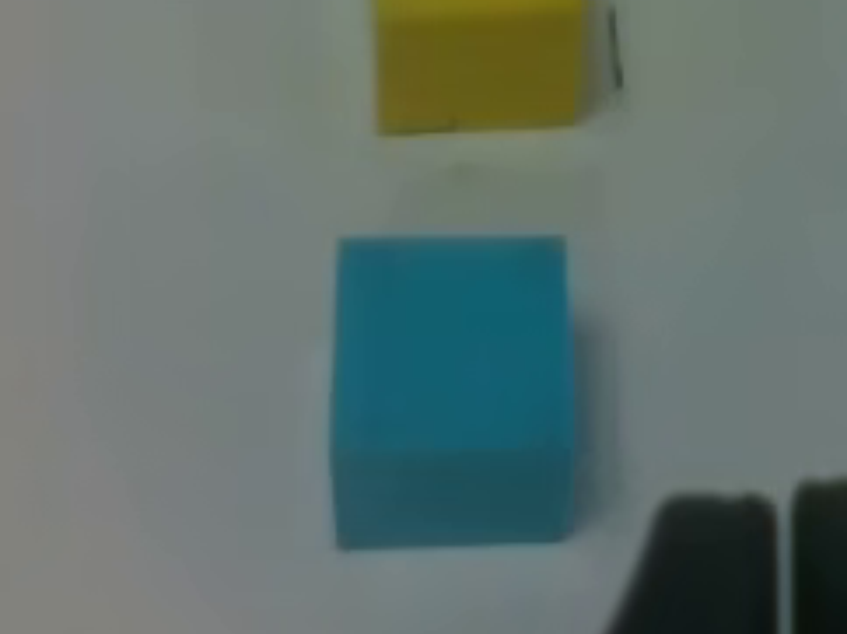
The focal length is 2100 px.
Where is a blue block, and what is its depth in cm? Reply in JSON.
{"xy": [456, 352], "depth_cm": 34.3}
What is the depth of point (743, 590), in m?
0.101
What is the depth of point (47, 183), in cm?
39.9
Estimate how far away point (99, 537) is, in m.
0.357
